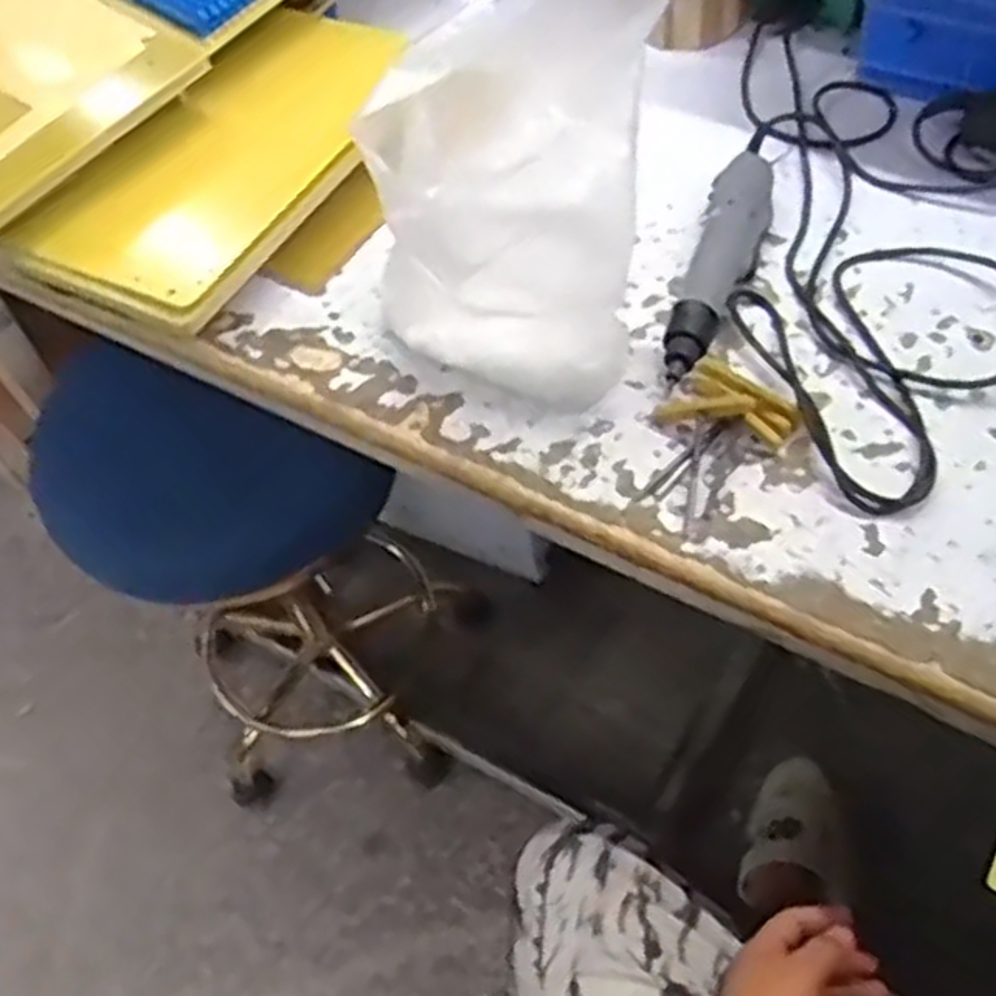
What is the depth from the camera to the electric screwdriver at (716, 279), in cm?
70.6
